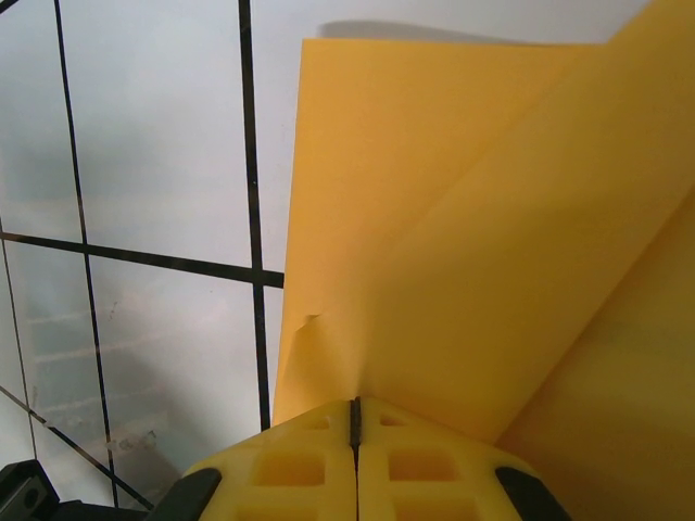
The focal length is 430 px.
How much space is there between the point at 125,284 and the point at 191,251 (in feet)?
0.147

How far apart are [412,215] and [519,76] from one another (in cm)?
2.8

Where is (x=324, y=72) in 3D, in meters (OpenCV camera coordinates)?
(-0.005, -0.038, 0.085)

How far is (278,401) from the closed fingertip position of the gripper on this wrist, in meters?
0.026

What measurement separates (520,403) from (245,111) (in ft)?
0.283

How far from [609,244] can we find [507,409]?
0.104 feet

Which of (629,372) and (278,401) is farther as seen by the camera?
(278,401)

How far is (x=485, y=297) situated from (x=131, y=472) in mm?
170

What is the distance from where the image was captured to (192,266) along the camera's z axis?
4.96 inches

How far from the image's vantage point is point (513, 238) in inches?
2.64

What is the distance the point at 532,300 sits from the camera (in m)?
0.067

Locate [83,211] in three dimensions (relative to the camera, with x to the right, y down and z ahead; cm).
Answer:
(-10.3, -2.1, 16.5)

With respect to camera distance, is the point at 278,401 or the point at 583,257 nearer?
the point at 583,257

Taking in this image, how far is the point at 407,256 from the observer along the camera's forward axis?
7.9cm

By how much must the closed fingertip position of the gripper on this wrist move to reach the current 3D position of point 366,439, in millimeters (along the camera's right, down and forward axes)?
(1, -5, -22)

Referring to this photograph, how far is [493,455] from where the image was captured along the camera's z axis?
0.066 meters

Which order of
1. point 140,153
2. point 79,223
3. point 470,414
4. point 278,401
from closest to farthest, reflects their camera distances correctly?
point 470,414
point 278,401
point 140,153
point 79,223

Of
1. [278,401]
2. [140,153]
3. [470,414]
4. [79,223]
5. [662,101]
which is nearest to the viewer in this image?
[662,101]

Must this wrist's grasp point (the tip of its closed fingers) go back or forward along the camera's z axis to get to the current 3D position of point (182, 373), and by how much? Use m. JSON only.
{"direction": "forward", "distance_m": 0.045}

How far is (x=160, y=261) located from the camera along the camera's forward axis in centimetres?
13.6

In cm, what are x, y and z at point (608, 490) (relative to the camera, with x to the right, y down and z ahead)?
(4.1, 3.5, 6.7)

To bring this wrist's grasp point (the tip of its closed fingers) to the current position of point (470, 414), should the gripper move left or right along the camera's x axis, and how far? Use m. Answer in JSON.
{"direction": "right", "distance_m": 0.020}

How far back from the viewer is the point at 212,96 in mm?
110

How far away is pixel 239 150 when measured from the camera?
0.350 feet

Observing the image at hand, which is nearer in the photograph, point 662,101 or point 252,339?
point 662,101

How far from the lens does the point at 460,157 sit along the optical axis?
7.1 centimetres

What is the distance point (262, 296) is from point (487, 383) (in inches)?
2.34
